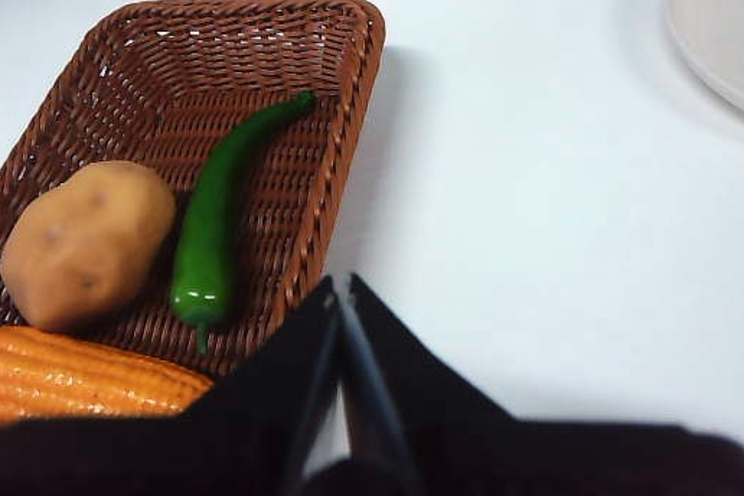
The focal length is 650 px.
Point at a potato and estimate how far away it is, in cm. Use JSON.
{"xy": [81, 247], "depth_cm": 30.6}
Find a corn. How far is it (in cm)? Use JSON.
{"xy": [18, 371], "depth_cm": 28.2}
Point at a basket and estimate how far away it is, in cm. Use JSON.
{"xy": [162, 78], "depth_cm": 44.2}
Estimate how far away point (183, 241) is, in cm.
32.5
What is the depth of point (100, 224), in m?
0.310
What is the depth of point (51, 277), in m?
0.302
